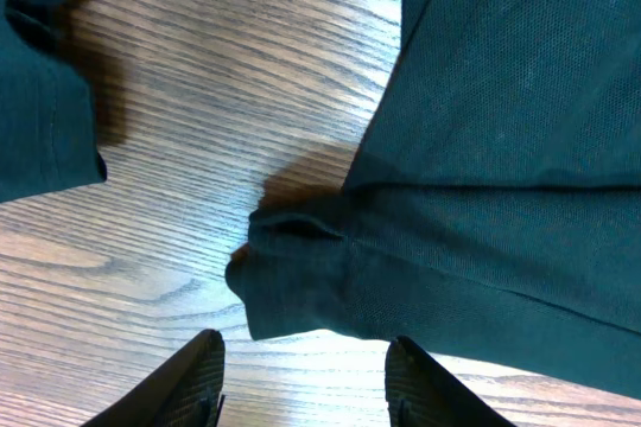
Along the camera's viewing axis, the fabric at (492,247) is 14.9 centimetres out.
To line up with the fabric at (492,247), the gripper must shift right.
